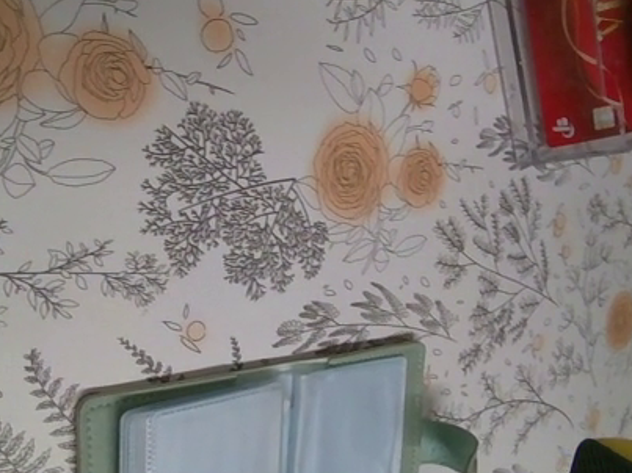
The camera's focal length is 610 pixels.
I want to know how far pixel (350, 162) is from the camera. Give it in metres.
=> 0.251 metres
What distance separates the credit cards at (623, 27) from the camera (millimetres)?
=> 293 millimetres
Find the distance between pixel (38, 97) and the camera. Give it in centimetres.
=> 17.1 centimetres
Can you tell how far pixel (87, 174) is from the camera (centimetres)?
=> 18.2 centimetres
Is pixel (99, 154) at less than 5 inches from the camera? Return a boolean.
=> False
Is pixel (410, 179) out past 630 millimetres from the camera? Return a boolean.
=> False
